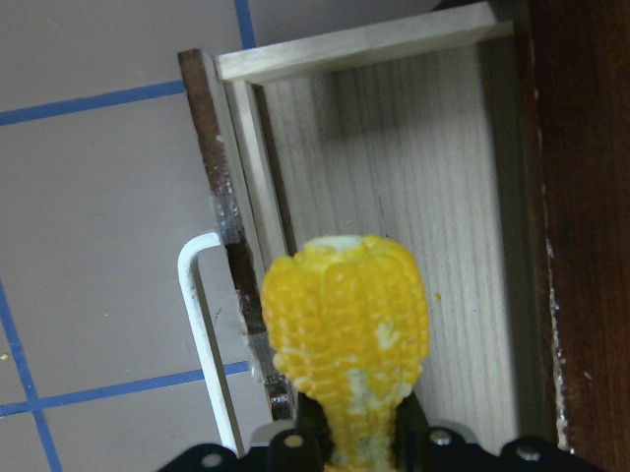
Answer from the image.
Input: What's the range from the camera to the point at (320, 147)? Reply in plain English.
Output: Approximately 25.6 cm.
Input: Which has more distance from the camera: the point at (30, 269) or the point at (252, 293)? Reply in plain English.
Output: The point at (30, 269), by depth.
Input: Tell me the depth offset from the point at (331, 430) to the point at (133, 124). Reply in plain English.
Output: Approximately 23.0 cm.
Input: I'd like to know which is nearer the camera: the point at (91, 408) or the point at (595, 244). Reply in plain English.
Output: The point at (595, 244) is in front.
